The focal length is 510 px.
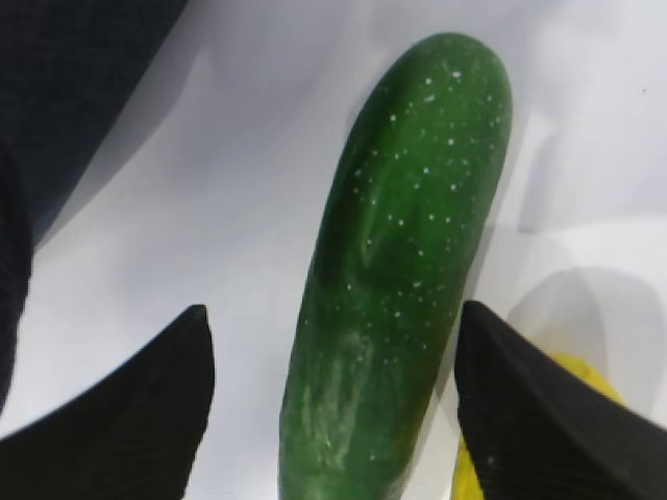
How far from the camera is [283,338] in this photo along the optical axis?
18.1 cm

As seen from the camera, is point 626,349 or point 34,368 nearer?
point 626,349

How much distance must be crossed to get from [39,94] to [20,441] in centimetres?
9.1

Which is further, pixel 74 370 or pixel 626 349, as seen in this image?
pixel 74 370

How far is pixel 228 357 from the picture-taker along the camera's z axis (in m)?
0.189

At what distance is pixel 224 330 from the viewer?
7.39 inches

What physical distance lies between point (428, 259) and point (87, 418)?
0.283 feet

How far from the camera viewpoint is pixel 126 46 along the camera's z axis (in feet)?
0.480

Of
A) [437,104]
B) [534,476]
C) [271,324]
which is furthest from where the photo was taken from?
[271,324]

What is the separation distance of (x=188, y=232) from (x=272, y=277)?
0.118 feet

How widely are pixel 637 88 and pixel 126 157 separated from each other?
16.6 cm

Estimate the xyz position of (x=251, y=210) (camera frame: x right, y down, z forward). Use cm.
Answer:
(-2.9, -0.7, 17.7)

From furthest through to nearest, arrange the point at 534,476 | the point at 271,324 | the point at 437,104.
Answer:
the point at 271,324
the point at 437,104
the point at 534,476

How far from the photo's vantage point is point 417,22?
15.0cm

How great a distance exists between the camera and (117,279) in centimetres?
19.9

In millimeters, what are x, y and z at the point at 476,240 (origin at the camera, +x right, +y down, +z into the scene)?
(39, 2, 142)

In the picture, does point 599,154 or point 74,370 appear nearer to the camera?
point 599,154

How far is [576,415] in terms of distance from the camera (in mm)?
75

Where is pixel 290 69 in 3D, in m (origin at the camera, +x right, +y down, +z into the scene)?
(-0.015, -0.052, 0.164)

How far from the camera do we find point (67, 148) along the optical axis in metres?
0.146

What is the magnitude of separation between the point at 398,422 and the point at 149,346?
0.253ft

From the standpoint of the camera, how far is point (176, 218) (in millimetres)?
186

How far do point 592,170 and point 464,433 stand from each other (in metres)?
0.081
